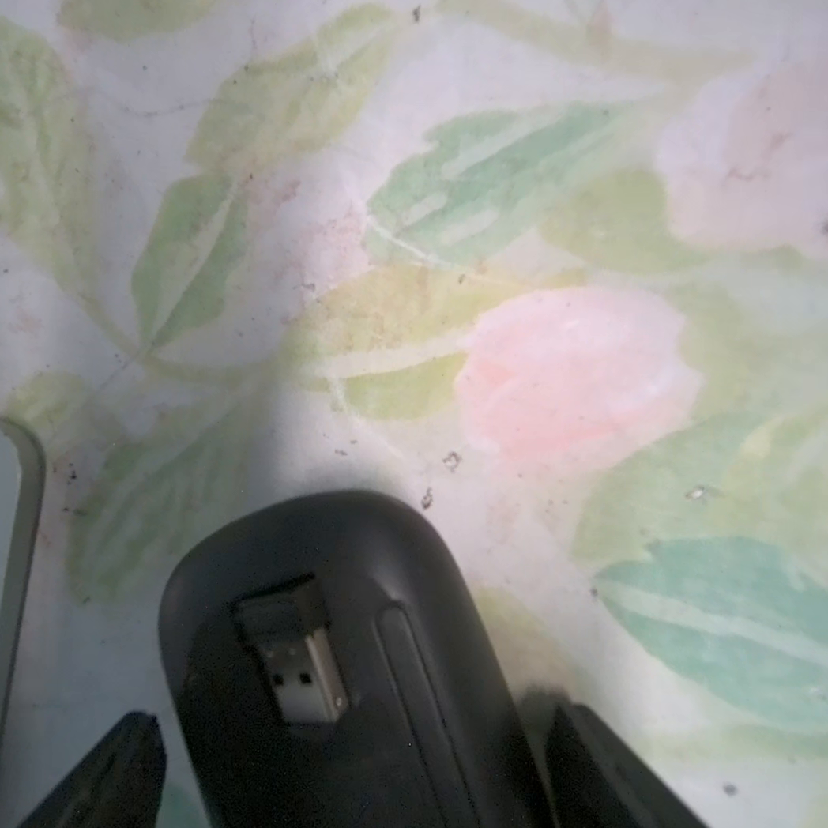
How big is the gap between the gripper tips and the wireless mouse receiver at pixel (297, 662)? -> The gap is 2.8 cm.
